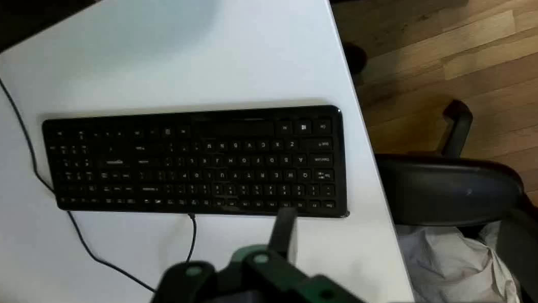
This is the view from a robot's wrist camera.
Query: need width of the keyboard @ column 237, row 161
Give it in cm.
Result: 13.6 cm
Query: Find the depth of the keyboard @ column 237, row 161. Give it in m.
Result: 0.481 m
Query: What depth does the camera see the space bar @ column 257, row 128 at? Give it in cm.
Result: 46.2 cm
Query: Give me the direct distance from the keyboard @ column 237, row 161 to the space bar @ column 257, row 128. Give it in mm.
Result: 53 mm
